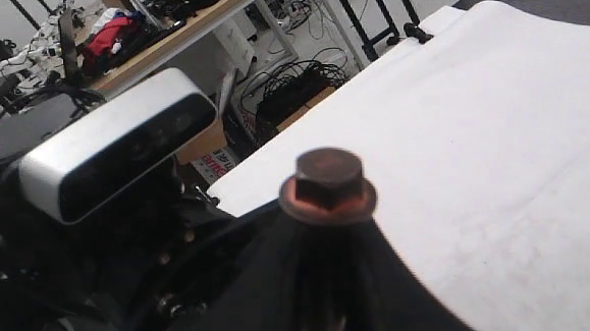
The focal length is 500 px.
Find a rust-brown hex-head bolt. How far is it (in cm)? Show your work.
Position in the image: (329, 191)
Edge pixels: (282, 186), (372, 186)
Size in pixels = 372 - 282 = 90 px
Physical size ≈ 1.9 cm
Depth = focal length × physical size / size in pixels = 500 × 1.9 / 90 = 10.6 cm
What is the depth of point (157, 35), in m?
1.761
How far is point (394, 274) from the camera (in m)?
0.089
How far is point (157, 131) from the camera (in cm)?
19.1
